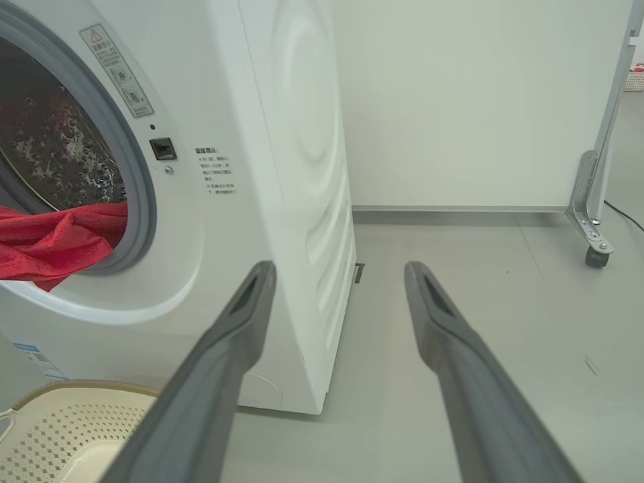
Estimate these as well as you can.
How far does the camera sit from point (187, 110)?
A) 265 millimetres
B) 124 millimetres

A

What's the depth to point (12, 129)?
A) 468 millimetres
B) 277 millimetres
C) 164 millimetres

A

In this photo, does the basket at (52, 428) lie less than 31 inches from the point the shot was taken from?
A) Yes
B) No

A

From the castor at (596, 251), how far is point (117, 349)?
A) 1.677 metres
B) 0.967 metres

B

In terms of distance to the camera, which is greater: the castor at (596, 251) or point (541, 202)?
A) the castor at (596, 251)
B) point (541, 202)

B

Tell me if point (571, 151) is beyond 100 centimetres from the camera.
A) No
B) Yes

A

